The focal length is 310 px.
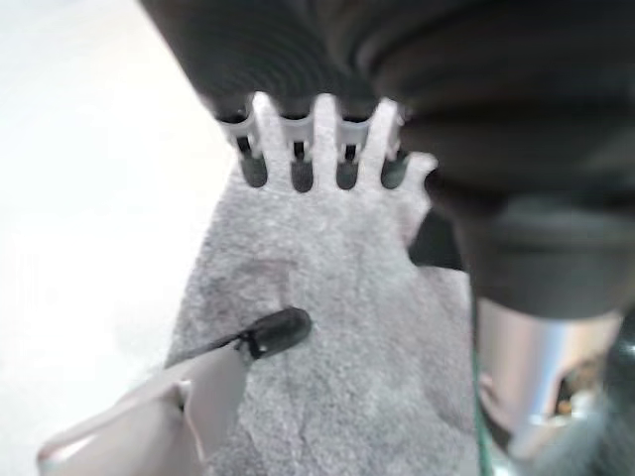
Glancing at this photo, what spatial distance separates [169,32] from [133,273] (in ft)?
2.042

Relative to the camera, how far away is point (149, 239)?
1.973ft

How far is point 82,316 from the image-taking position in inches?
22.23

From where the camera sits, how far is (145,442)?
0.192m

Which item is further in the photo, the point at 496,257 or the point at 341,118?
the point at 341,118

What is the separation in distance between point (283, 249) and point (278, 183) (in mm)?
141

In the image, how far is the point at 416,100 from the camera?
55 mm

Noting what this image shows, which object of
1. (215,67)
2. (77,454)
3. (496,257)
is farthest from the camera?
(77,454)

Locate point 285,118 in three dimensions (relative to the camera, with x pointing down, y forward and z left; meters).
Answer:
(-0.051, 0.115, 0.014)

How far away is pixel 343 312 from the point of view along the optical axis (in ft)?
1.997

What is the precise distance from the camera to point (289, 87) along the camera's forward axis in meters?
0.078

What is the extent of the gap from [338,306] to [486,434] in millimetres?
546

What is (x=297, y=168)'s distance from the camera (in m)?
0.164

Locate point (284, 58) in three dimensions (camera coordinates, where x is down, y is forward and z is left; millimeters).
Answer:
(-43, 66, 8)

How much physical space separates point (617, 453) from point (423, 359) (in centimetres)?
49.2

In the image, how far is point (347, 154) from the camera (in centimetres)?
15.3

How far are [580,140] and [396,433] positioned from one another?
2.120ft

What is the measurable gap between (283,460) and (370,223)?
0.477 meters

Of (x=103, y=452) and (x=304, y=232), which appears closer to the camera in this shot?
(x=103, y=452)

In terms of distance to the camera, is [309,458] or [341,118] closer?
[341,118]

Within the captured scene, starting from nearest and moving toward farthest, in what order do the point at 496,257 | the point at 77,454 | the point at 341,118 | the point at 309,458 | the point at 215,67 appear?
the point at 496,257 < the point at 215,67 < the point at 341,118 < the point at 77,454 < the point at 309,458

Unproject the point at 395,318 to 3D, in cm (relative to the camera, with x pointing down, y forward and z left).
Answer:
(12.3, 61.8, -14.4)

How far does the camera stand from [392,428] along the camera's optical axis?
57.7 cm
